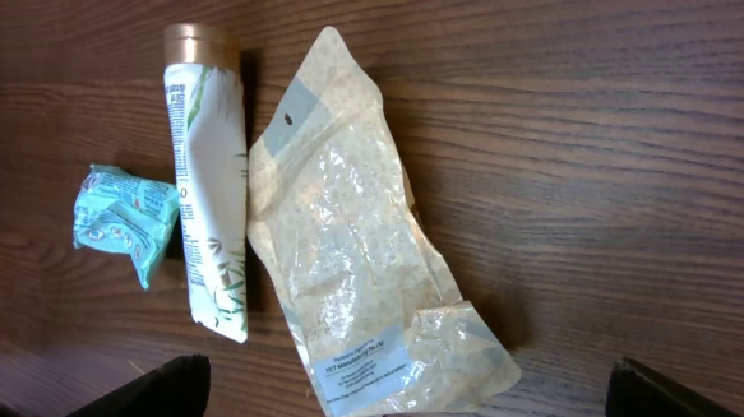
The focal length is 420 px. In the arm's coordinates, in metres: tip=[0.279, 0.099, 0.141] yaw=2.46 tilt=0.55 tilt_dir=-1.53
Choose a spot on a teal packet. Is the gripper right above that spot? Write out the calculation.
Teal packet: pixel (125, 208)
Where the gripper would land: (507, 283)
Error right in the image ≈ -0.298 m
Error up in the image ≈ 0.045 m
Image right, in the arm's axes = (cos(yaw), sin(yaw)) = (cos(2.46), sin(2.46)) = (-0.777, 0.630)
Image up, in the arm's axes = (-sin(yaw), cos(yaw)) = (-0.630, -0.777)
Move = error right * image right + error up * image up = -0.298 * (-0.777, 0.630) + 0.045 * (-0.630, -0.777) = (0.203, -0.223) m
Target = tip + move = (0.279, 0.099) + (0.203, -0.223) = (0.482, -0.124) m
Length of the move = sqrt(0.203^2 + (-0.223)^2) = 0.302 m
Lined up (within 0.02 m)? 0.302 >= 0.02, so no
